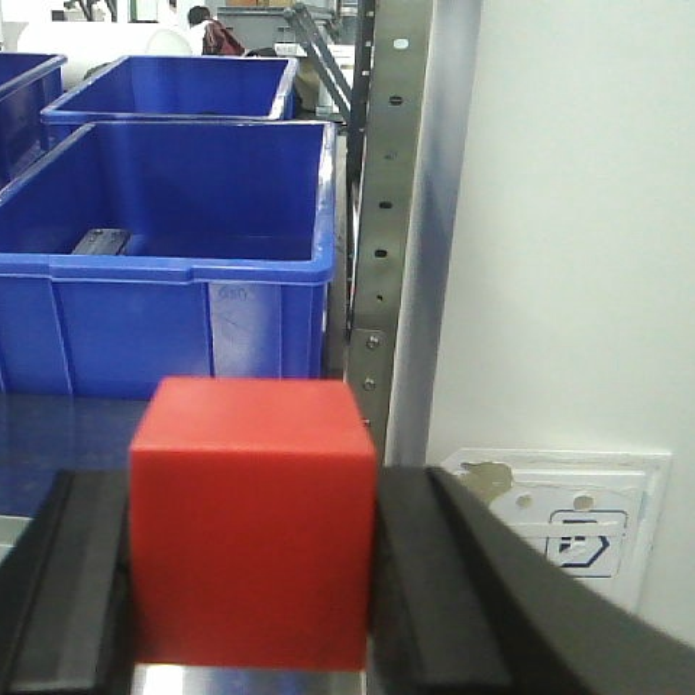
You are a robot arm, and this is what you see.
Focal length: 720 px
Measure the width of the red block at column 254, row 471 from the image. (Unit: cm) Leave out the unit.
Answer:
3.2
Of the red block at column 254, row 471 and the deep blue bin at column 141, row 87, which one is farther from the camera?
Answer:
deep blue bin
I want to know how far the red block at column 254, row 471 is from the deep blue bin at column 141, row 87. (Unit: cm) Leave out the unit.
Answer:
141.6
